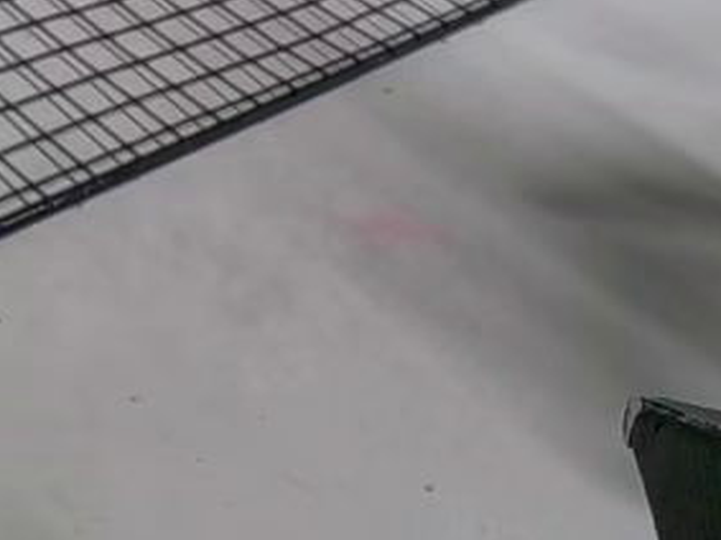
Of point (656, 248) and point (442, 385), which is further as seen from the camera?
point (656, 248)

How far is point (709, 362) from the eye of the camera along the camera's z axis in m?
0.217

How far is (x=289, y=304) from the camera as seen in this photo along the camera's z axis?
0.639ft

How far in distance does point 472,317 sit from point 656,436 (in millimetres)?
104

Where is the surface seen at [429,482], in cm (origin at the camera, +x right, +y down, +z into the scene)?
(1.1, 3.7, 17.4)

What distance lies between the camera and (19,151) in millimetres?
205

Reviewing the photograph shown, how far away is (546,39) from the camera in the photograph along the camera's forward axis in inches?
11.75

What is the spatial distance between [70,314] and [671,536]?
11.4cm

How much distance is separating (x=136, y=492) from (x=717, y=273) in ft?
0.483

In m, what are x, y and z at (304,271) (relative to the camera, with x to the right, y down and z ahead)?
(-0.012, 0.001, 0.203)

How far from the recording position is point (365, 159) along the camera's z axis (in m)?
0.235

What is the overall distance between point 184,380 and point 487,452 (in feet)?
0.181

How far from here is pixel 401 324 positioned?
0.655 feet

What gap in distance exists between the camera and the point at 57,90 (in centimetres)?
22.2

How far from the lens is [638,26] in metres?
0.320

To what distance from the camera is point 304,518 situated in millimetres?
161

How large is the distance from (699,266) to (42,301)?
0.485 feet

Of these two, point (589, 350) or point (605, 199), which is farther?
point (605, 199)

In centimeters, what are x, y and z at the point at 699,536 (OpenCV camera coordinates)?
(3.0, 2.4, 9.5)
